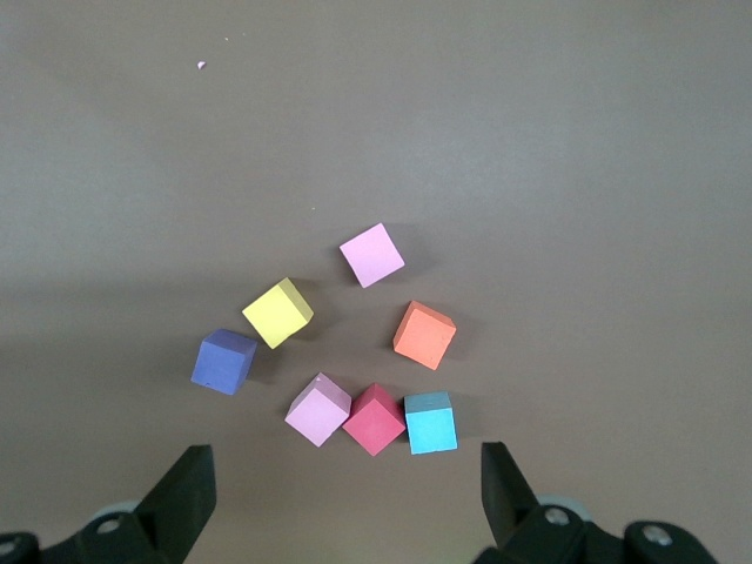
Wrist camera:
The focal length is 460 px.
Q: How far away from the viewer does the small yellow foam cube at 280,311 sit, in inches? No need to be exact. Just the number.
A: 22
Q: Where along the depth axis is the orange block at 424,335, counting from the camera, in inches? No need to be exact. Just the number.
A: 23
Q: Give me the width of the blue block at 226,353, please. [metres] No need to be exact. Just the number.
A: 0.07
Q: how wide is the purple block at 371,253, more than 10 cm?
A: no
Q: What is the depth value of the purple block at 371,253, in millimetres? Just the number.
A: 554
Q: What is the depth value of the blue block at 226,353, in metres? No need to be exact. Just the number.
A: 0.58
